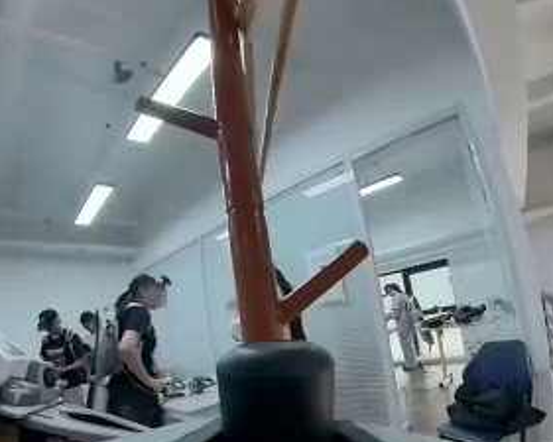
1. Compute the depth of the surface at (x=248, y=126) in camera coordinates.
0.27 m.
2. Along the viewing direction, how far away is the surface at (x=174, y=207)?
4.43 m.
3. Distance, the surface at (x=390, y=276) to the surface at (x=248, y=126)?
5.72 m.
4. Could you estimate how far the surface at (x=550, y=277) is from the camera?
3.21 m.
